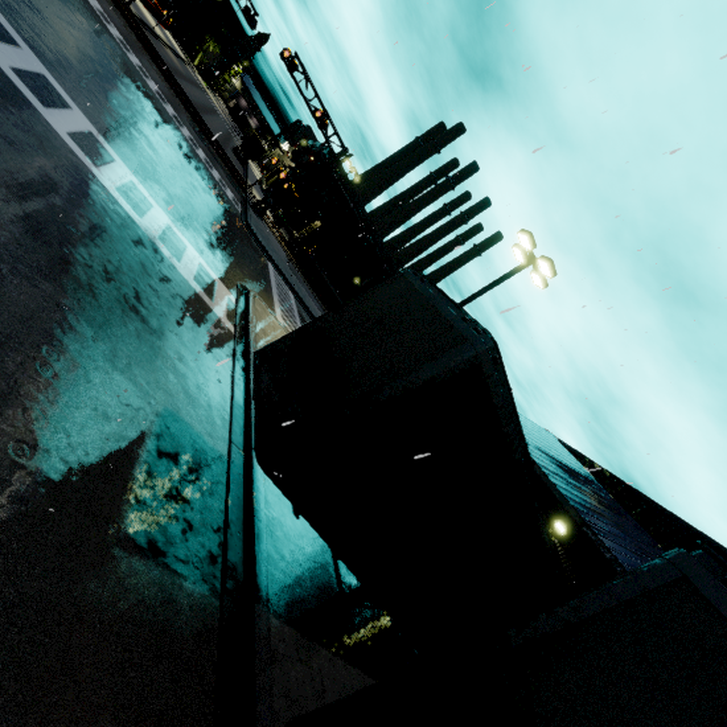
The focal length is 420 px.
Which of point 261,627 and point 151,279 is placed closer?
point 261,627

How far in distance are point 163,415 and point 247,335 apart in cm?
653

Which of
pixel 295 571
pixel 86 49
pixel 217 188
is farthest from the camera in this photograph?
pixel 217 188

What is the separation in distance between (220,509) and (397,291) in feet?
14.5

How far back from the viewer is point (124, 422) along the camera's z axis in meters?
5.72

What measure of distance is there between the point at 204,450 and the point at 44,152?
6.66m

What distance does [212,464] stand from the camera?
282 inches

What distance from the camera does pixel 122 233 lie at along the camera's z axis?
9306mm

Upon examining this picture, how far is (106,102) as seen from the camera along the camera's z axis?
14.2 meters

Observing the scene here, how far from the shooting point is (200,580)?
5262 millimetres

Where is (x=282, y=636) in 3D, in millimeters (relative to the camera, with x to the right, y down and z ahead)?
(-1167, 3875, 5711)

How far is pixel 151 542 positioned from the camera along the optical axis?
489 cm

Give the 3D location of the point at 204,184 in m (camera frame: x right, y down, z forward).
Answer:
(-8.42, -9.26, 22.21)

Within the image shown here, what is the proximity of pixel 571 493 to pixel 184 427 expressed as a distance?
1211 cm

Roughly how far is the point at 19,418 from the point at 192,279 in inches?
324

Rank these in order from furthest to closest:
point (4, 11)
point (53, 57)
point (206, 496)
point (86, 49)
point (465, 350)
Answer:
1. point (86, 49)
2. point (53, 57)
3. point (4, 11)
4. point (206, 496)
5. point (465, 350)

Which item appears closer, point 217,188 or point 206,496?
point 206,496

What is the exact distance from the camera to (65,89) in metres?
11.3

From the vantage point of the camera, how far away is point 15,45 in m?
9.89

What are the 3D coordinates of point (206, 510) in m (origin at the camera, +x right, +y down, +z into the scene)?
(-2.43, 2.29, 6.26)

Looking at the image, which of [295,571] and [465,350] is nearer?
[465,350]

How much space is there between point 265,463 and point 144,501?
1950 millimetres

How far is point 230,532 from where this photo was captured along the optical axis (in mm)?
6381
